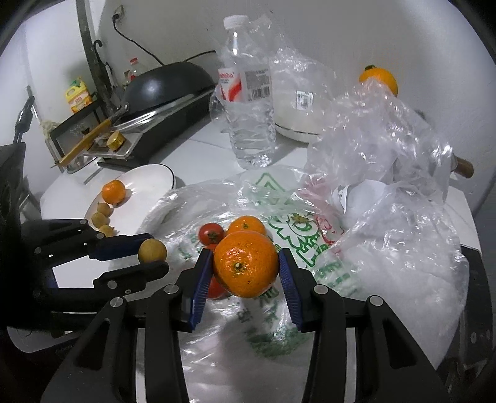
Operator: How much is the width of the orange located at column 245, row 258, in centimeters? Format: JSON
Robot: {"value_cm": 3.9}
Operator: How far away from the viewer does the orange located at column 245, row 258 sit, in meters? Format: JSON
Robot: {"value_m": 0.105}
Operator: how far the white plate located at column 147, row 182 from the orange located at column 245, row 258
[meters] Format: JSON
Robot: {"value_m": 0.265}
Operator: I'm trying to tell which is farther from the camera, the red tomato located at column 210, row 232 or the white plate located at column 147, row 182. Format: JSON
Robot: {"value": "white plate"}
